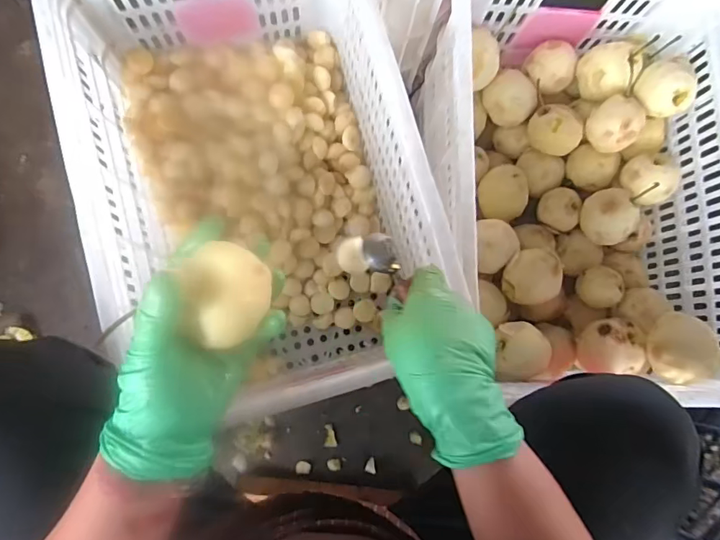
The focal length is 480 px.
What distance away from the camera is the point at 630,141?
2.111ft

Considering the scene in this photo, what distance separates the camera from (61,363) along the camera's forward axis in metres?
0.375

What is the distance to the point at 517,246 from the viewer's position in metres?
0.668

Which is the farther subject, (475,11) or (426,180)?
(475,11)

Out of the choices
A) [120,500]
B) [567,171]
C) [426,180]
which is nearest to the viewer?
[120,500]

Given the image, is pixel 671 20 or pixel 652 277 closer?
pixel 671 20

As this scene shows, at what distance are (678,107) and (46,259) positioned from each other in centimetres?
96.9

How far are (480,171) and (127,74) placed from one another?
1.720 feet

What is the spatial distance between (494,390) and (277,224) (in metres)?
0.469

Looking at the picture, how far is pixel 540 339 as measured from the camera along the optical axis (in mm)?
631

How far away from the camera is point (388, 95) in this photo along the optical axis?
55.7cm

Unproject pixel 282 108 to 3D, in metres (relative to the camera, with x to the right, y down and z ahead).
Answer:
(-0.112, -0.232, 0.686)

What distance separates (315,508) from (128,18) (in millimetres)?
621

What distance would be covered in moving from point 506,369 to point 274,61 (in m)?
0.537

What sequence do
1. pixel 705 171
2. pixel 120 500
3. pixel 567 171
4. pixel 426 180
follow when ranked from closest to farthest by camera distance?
pixel 120 500, pixel 426 180, pixel 705 171, pixel 567 171

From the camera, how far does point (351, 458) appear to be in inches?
30.08

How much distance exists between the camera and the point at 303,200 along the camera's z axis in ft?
2.408

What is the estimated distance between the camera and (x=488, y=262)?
667 mm

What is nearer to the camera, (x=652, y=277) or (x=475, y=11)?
(x=475, y=11)

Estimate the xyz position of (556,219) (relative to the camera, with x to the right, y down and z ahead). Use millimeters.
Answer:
(287, -74, 694)

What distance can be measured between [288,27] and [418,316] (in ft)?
1.765

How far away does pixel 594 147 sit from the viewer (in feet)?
2.196

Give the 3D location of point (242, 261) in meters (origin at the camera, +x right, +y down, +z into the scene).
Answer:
(-0.075, -0.006, 0.305)
